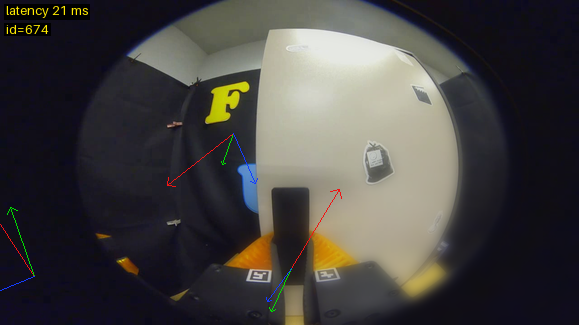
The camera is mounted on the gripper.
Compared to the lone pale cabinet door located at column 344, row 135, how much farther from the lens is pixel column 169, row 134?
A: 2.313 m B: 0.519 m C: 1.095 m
B: 0.519 m
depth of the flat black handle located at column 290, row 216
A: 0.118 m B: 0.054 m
A: 0.118 m
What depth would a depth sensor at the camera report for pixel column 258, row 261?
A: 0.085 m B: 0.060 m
A: 0.085 m
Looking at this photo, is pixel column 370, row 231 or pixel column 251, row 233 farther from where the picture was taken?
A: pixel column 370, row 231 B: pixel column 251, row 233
B: pixel column 251, row 233
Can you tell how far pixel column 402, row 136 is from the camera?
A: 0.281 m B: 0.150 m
B: 0.150 m
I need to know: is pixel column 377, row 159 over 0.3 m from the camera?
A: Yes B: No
B: No
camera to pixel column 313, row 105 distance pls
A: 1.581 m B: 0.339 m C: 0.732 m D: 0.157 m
D: 0.157 m
